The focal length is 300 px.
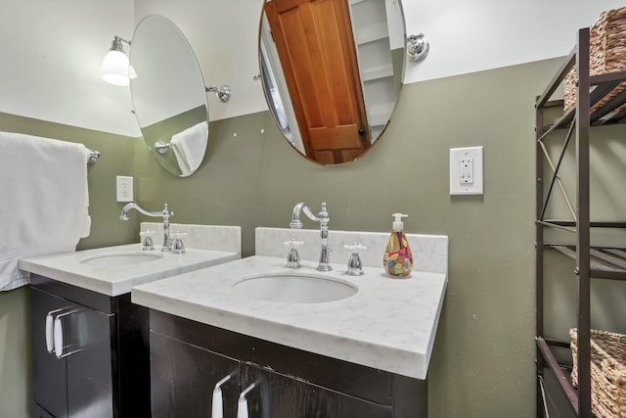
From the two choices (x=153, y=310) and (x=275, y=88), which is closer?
(x=153, y=310)

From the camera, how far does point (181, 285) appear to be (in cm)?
73

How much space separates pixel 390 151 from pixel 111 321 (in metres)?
0.92

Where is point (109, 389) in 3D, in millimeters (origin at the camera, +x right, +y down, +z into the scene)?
(-549, 485, 797)

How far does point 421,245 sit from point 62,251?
4.49ft

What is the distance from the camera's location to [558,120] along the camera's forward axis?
66 cm

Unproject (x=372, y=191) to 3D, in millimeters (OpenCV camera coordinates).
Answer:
(191, -57, 953)

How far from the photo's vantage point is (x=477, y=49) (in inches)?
31.6

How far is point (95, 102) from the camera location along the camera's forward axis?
1.37 meters

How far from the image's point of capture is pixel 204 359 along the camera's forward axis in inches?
24.6

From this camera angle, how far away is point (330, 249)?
972 mm

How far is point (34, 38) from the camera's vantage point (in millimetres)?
1172

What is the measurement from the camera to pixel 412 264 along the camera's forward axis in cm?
81

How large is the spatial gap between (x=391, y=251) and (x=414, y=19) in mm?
682

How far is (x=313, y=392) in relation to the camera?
504 mm

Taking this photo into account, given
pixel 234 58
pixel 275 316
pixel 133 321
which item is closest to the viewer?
pixel 275 316

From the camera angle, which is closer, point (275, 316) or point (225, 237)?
point (275, 316)

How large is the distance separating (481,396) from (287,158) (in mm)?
940

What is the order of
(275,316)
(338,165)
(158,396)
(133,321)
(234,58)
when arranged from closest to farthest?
(275,316), (158,396), (133,321), (338,165), (234,58)

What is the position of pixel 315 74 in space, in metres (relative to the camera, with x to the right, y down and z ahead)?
(0.01, -0.46, 1.01)

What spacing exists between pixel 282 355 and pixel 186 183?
1071 millimetres

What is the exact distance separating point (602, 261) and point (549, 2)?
631mm

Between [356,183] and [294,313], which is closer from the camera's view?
[294,313]
